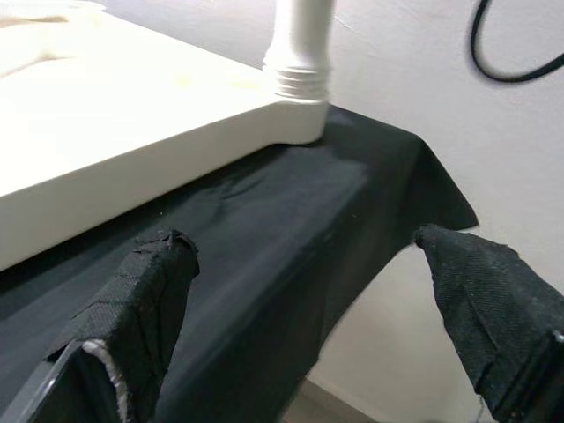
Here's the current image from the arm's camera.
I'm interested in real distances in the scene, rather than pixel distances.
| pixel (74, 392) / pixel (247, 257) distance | 0.125 m |
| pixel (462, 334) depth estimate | 0.078 m |
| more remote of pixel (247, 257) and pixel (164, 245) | pixel (247, 257) |
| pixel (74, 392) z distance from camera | 0.054 m |
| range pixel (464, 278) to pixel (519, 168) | 0.390 m |
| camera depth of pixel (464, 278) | 0.080 m |
